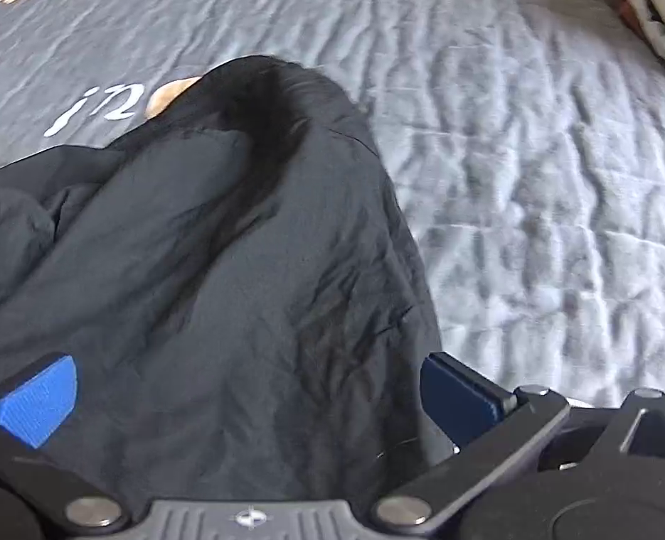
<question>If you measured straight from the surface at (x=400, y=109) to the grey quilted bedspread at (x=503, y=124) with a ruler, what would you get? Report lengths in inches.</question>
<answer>3.1 inches</answer>
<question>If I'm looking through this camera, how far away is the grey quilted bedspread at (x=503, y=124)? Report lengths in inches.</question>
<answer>14.0 inches</answer>
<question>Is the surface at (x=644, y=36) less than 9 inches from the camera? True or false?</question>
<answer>false</answer>
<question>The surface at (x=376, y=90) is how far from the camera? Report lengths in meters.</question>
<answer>0.396 meters</answer>
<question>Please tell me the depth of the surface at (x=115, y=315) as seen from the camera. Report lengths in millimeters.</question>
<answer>238 millimeters</answer>
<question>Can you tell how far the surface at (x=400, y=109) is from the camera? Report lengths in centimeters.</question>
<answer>37.8 centimeters</answer>
